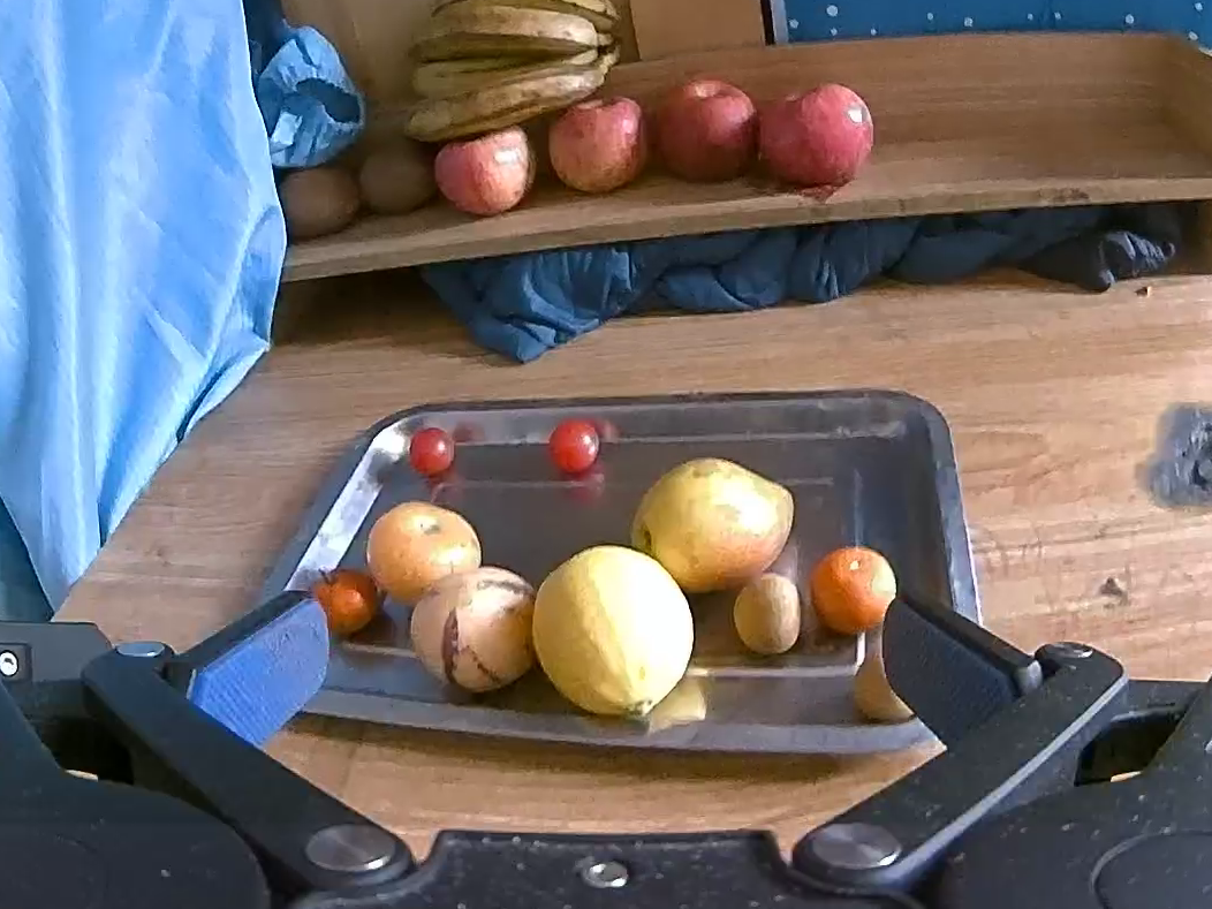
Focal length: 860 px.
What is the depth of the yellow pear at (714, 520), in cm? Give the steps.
Physical size ≈ 5.4 cm
Opposite edges: (663, 476), (768, 568)
Size in the image = √((768 − 663)² + (568 − 476)²) = 140 px
Depth = focal length × physical size ÷ size in the image = 860 × 5.4 ÷ 140 = 33.2 cm
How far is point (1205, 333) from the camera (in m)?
0.413
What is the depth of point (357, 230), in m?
0.581
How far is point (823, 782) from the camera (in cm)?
26.2
